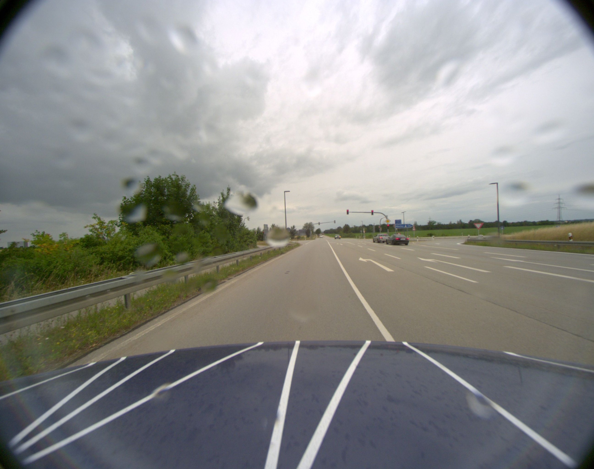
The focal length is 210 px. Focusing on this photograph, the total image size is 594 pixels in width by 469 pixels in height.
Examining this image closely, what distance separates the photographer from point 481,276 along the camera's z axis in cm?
775

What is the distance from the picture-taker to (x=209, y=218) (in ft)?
59.1

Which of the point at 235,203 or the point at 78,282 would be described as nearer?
the point at 78,282

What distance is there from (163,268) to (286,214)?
1676 cm

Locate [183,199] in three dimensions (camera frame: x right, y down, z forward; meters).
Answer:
(-7.68, -2.51, 14.01)

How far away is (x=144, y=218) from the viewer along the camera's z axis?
42.2 feet

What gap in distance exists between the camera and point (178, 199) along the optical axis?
1377 centimetres

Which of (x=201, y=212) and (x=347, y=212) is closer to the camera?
(x=201, y=212)

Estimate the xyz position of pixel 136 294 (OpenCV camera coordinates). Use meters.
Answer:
(-3.27, 1.16, 4.21)

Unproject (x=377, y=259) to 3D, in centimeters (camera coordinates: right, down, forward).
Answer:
(495, 141, 1304)

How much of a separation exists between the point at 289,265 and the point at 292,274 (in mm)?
2675

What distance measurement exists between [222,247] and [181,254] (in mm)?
4731

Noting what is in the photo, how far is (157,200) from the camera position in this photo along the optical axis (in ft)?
42.9

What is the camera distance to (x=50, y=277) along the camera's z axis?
629cm

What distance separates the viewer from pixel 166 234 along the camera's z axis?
1381 cm

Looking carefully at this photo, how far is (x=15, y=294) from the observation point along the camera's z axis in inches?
235

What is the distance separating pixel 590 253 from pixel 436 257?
9789 mm

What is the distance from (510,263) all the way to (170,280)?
14785 millimetres

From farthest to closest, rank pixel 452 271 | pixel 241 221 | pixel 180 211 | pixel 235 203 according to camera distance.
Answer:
pixel 241 221 → pixel 235 203 → pixel 180 211 → pixel 452 271

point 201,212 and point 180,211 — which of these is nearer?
point 180,211

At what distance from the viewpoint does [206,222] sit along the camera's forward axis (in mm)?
16244

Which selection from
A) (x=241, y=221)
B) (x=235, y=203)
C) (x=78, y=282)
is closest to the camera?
(x=78, y=282)

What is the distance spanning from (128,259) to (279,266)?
679 centimetres
